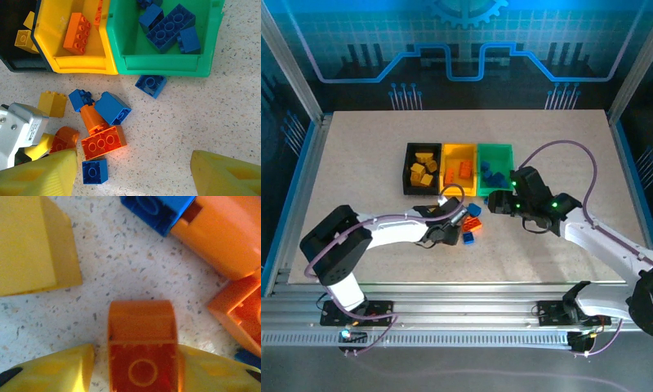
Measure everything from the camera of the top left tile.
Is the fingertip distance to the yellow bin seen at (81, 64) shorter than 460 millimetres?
yes
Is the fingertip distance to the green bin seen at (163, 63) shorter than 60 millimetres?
no
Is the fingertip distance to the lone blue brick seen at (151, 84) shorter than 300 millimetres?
yes
